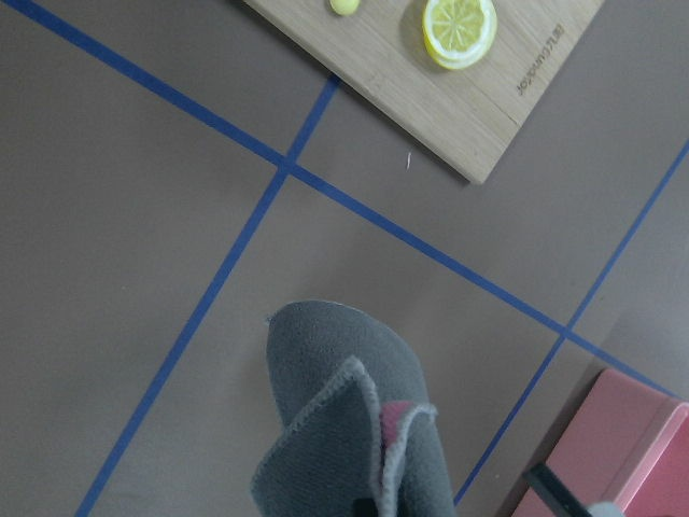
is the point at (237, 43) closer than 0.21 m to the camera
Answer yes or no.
no
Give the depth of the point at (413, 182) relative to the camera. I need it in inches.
The camera sees the point at (413, 182) at a depth of 18.0 in.
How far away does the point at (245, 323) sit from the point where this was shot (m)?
The range from the camera to the point at (245, 323) is 0.438 m.
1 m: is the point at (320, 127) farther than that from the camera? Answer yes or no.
no
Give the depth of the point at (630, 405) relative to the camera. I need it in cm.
The point at (630, 405) lies at roughly 58.4 cm from the camera.
